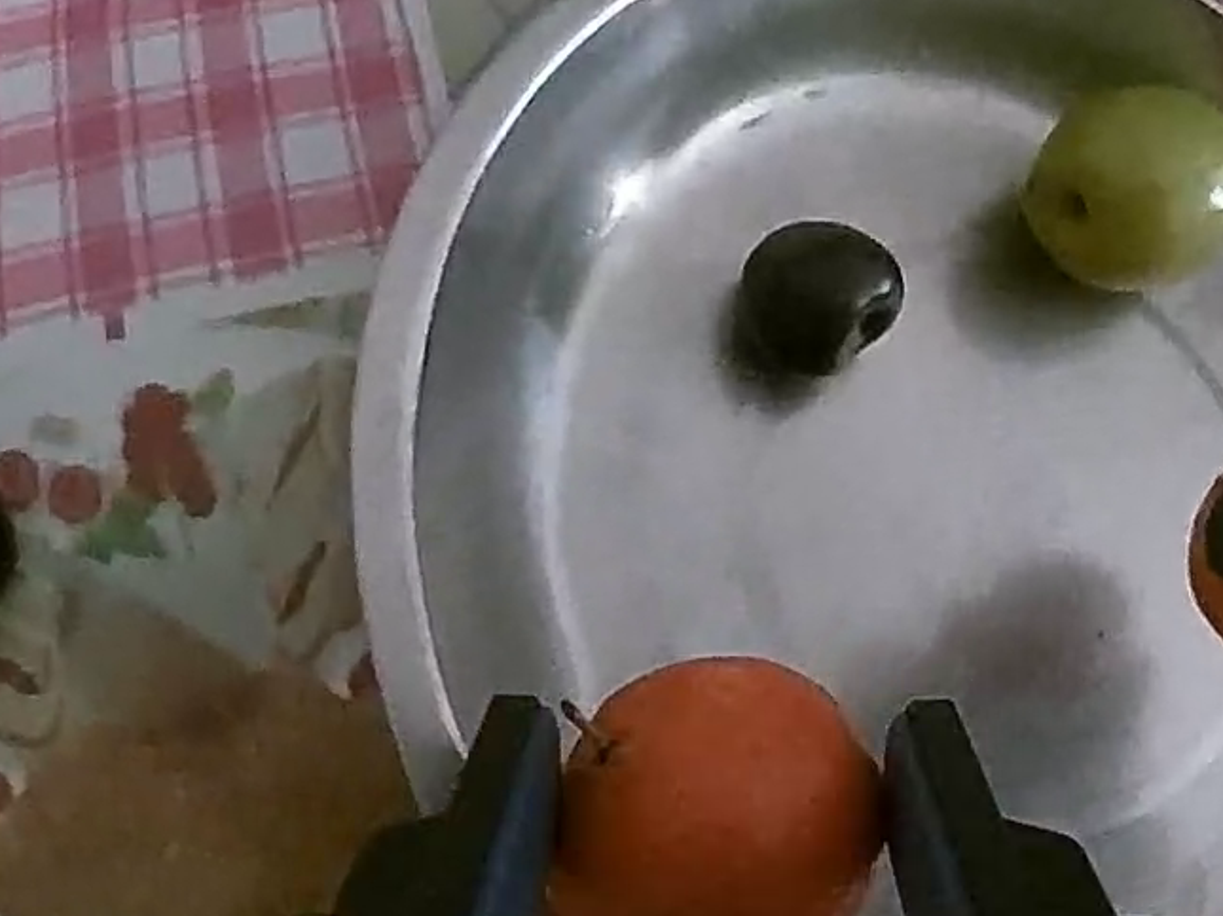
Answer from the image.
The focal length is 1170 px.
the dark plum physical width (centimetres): 2.9
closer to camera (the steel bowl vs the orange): orange
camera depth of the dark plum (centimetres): 19.1
